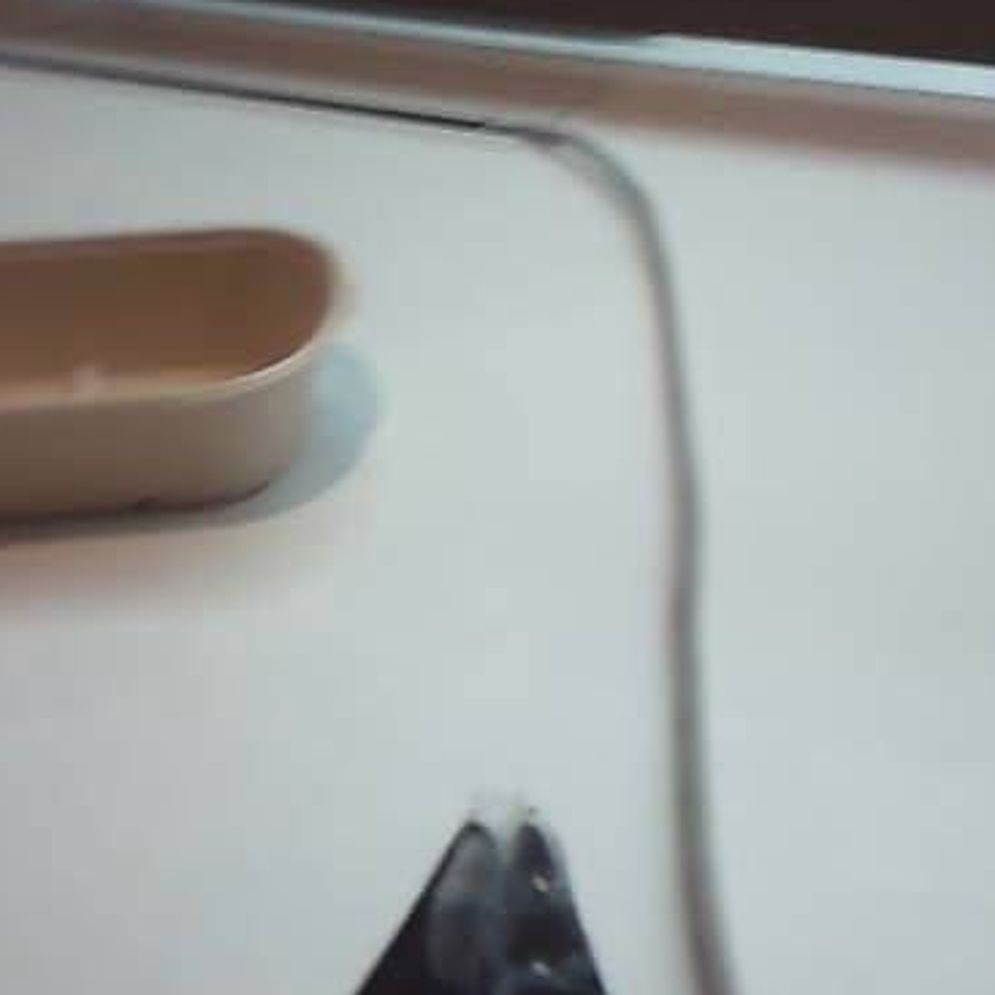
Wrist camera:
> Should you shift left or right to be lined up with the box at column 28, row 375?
Should be left.
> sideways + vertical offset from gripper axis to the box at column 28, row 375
Shift 198 millimetres left and 144 millimetres down.
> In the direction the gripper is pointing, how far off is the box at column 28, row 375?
It's 297 millimetres.
